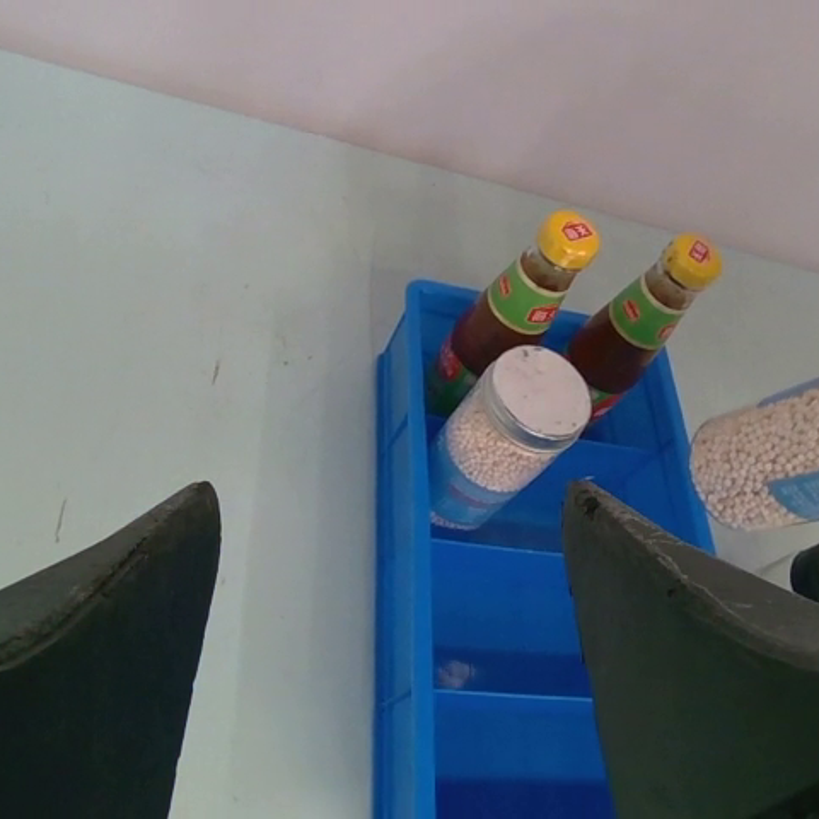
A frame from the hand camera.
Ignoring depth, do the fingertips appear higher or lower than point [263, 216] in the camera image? lower
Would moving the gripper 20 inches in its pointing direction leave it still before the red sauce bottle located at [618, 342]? no
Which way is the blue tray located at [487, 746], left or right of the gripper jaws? right
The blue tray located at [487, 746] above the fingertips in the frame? no
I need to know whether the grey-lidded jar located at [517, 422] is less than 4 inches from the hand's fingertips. no
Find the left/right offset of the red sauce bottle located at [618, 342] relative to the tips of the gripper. right: 5.5 inches
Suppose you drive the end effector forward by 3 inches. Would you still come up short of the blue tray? no
